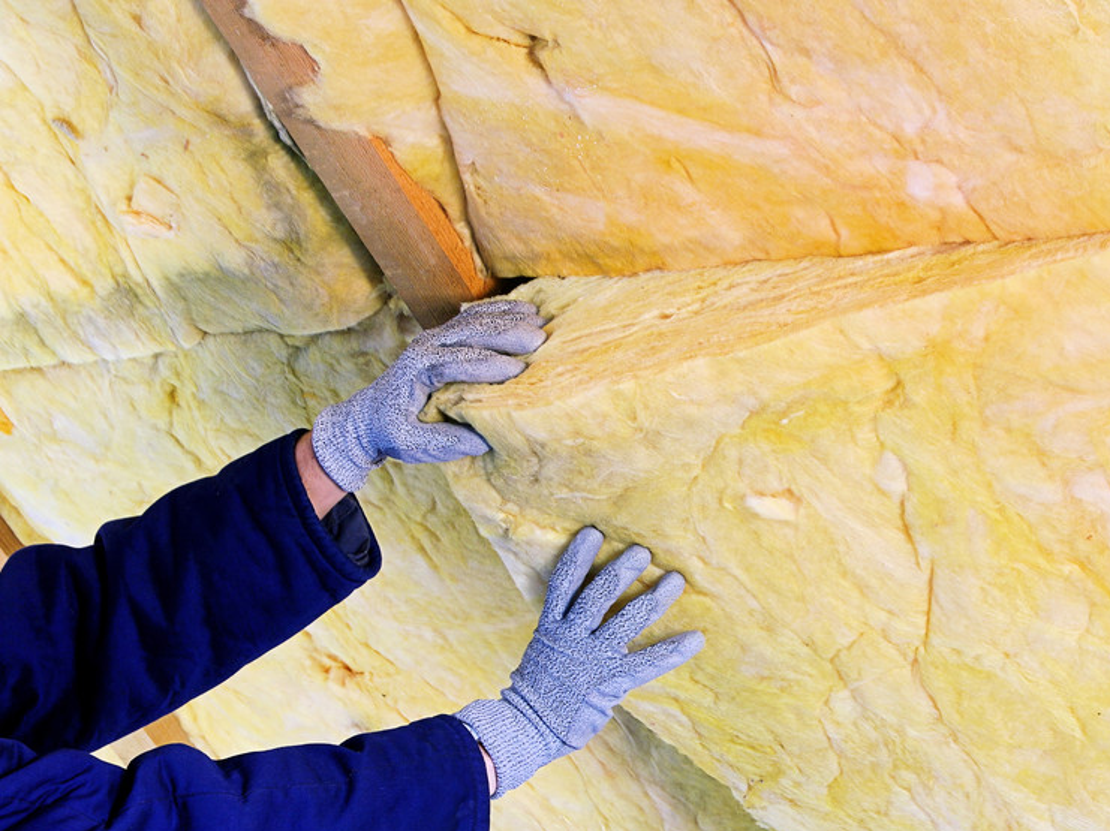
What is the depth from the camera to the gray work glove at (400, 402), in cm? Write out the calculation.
Opposite edges: (334, 484), (543, 319)
True size across the line of sight ~ 22.1 cm
Size in the image = sqrt((543 - 334)**2 + (484 - 319)**2) = 266 px
Focal length ~ 3490 px
Depth = focal length * true size / size in the image = 3490 * 22.1 / 266 = 290.0 cm
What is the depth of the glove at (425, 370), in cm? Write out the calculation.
Opposite edges: (336, 485), (543, 321)
True size across the line of sight ~ 21.9 cm
Size in the image = sqrt((543 - 336)**2 + (485 - 321)**2) = 264 px
Depth = focal length * true size / size in the image = 3490 * 21.9 / 264 = 289.5 cm
